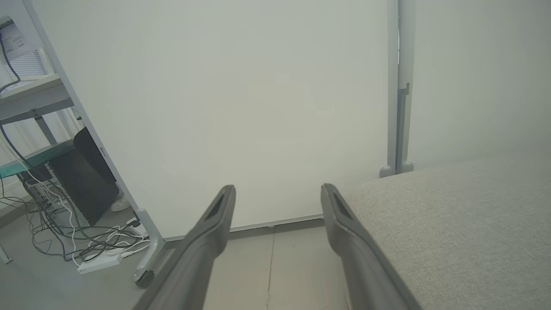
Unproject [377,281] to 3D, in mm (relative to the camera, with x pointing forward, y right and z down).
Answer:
(60, 29, 32)

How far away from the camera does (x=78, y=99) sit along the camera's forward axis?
653 millimetres

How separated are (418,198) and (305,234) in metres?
0.561

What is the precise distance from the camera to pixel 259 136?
0.708m

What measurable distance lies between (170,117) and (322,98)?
0.491 metres

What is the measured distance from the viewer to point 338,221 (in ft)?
0.274

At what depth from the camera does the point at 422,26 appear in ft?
1.861

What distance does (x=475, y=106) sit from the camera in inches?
25.81

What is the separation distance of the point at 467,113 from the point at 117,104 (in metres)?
1.131

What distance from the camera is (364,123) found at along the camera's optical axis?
68.8 centimetres

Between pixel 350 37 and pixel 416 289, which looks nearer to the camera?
pixel 416 289

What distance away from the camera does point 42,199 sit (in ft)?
3.877

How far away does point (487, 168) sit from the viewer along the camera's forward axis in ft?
1.317

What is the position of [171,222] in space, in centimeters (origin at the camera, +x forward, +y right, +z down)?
(87.1, -43.1, 20.7)

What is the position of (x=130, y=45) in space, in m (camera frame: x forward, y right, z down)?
(0.591, -0.420, -0.366)

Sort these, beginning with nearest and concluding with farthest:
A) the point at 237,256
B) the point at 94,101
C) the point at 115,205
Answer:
the point at 94,101 → the point at 237,256 → the point at 115,205

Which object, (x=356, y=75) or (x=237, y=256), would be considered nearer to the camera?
(x=356, y=75)

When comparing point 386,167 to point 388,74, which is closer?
point 388,74

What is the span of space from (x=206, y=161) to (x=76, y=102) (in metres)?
0.438

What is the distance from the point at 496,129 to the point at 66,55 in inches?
54.93

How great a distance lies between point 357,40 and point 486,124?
1.726 ft

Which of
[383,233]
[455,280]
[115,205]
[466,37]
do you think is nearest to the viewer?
[455,280]

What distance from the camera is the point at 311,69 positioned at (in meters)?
0.621
